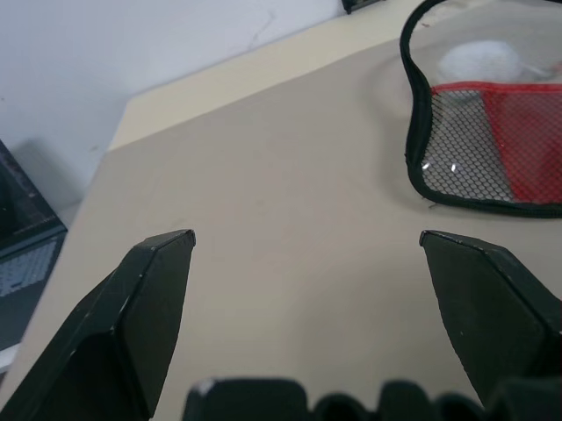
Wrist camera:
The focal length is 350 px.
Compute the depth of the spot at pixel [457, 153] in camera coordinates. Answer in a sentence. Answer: The range from the camera to the spot at pixel [457, 153] is 0.237m.
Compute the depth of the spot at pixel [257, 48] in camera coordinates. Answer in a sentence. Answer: The range from the camera to the spot at pixel [257, 48] is 0.615m.
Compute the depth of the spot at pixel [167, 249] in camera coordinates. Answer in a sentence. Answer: The range from the camera to the spot at pixel [167, 249] is 0.081m.
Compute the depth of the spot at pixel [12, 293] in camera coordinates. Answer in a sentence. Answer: The range from the camera to the spot at pixel [12, 293] is 0.498m.
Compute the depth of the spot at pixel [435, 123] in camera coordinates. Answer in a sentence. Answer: The range from the camera to the spot at pixel [435, 123] is 0.255m.
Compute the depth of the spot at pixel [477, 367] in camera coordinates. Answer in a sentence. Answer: The range from the camera to the spot at pixel [477, 367] is 0.076m.
